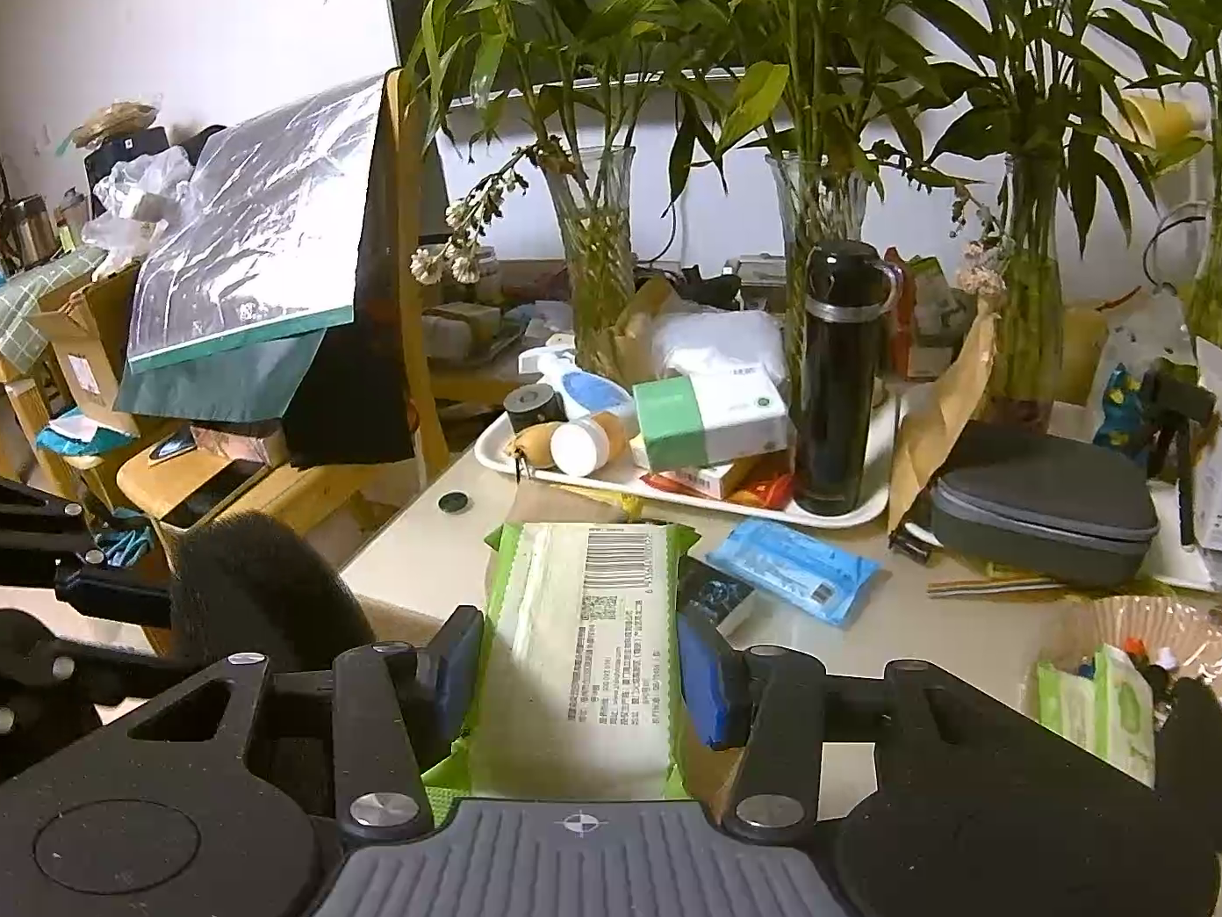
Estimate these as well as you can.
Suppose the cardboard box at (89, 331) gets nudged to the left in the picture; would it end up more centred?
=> no
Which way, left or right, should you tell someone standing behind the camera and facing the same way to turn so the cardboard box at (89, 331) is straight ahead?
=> left
